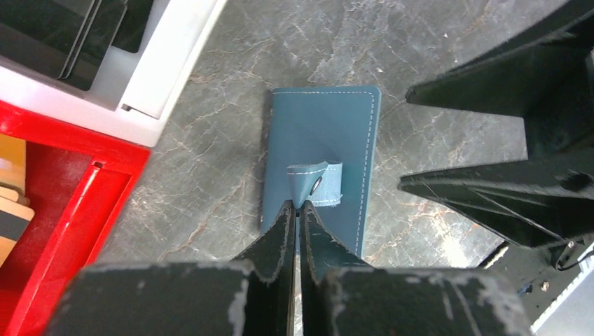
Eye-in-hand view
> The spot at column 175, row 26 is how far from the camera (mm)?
147 mm
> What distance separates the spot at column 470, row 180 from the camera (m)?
0.148 m
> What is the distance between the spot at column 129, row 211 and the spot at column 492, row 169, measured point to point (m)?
0.206 m
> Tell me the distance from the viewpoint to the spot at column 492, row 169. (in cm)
14.3 cm
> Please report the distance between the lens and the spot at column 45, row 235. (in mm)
171 mm
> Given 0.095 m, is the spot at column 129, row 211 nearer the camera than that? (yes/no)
no
